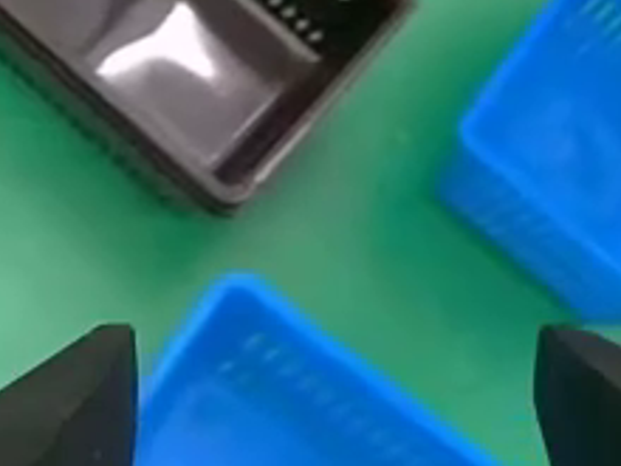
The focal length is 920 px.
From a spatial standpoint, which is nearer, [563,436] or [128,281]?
[563,436]

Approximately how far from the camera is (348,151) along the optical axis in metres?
0.37

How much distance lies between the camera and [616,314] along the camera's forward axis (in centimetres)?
36.0

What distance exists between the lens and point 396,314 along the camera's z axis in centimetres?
35.4

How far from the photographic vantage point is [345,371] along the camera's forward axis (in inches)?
10.58

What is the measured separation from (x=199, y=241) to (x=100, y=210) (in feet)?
0.12

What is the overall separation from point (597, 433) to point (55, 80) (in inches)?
9.35

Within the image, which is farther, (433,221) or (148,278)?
(433,221)

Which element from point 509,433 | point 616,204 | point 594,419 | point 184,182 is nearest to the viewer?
point 594,419

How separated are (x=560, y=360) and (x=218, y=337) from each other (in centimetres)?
19.8

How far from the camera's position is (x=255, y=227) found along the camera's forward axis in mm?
345

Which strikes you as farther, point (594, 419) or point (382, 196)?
point (382, 196)

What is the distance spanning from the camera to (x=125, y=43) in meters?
0.34

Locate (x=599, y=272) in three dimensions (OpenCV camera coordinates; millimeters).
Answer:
(104, 14, 339)

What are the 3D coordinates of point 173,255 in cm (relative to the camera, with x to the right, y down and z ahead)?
(-5.0, 0.8, 33.0)

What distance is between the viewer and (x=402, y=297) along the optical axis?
35.7cm

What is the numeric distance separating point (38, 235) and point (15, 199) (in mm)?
15

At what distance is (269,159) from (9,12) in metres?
0.09

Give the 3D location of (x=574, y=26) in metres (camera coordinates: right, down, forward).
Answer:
(0.119, -0.094, 0.423)

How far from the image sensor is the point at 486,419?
354 millimetres

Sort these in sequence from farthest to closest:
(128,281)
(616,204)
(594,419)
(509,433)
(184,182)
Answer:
1. (616,204)
2. (509,433)
3. (128,281)
4. (184,182)
5. (594,419)

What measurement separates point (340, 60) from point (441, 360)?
120 mm

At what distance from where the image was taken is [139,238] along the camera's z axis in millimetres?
327
